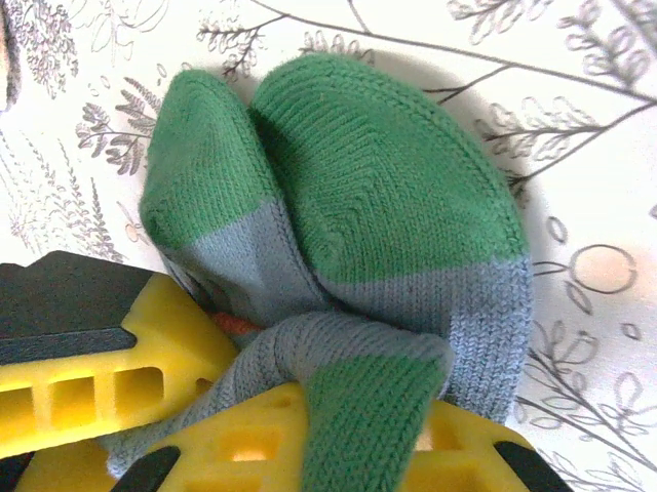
The in-plane displacement between the gripper axis and the bunched blue-grey sock @ column 349, row 195 amounts to 0.1 inches right and 1.8 inches up.
The camera is separated from the bunched blue-grey sock @ column 349, row 195 by 3.2 inches.
